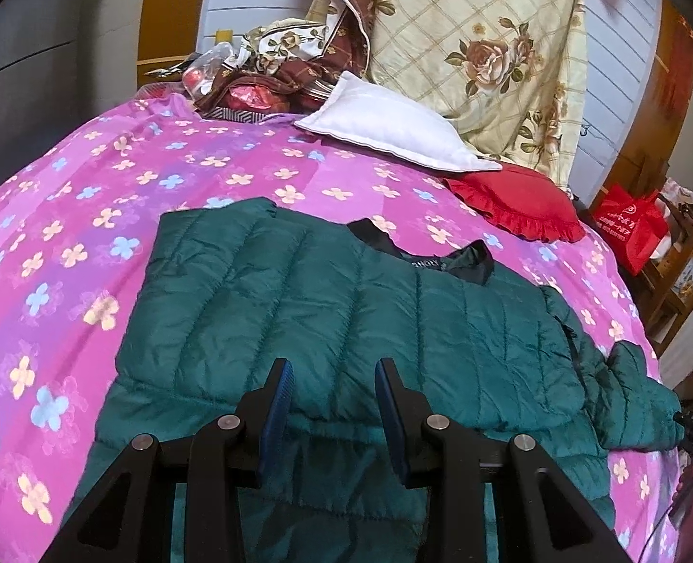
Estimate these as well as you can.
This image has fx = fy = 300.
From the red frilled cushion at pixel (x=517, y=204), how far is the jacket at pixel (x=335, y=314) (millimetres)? 484 millimetres
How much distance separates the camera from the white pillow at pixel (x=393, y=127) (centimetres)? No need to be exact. 55 centimetres
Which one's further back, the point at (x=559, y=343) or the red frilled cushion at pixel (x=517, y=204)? the red frilled cushion at pixel (x=517, y=204)
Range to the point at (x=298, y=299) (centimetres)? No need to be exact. 19 centimetres
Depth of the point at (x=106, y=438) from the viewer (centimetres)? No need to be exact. 11 centimetres
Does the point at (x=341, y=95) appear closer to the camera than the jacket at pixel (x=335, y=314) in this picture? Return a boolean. false
